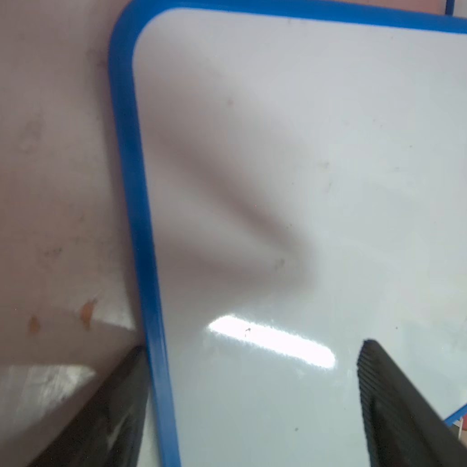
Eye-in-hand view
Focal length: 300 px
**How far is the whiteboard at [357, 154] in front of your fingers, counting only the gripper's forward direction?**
Around 1.6in forward.

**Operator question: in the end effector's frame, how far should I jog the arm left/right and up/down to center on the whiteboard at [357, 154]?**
It's 1.6in right and 2.0in up.

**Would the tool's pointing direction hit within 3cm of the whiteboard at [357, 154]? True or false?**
false

